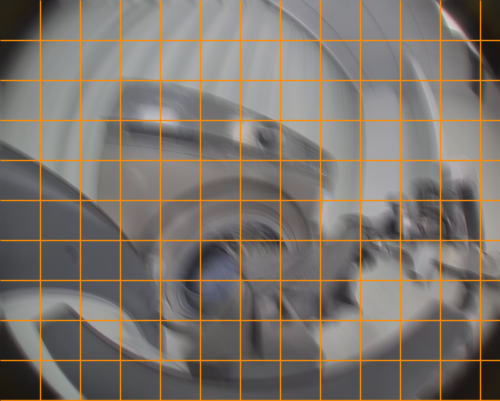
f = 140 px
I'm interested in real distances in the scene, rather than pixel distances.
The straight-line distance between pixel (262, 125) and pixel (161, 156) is 18.8 centimeters.
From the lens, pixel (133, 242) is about 17.6 centimeters away.
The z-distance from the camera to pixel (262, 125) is 24.1 centimeters.
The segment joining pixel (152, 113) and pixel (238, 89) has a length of 82.7 centimeters.
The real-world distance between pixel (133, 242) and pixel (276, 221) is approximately 29.3 centimeters.
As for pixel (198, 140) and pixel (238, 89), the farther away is pixel (238, 89).
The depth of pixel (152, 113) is 15.5 centimeters.
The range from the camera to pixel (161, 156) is 18.1 centimeters.
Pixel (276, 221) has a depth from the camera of 31.8 centimeters.
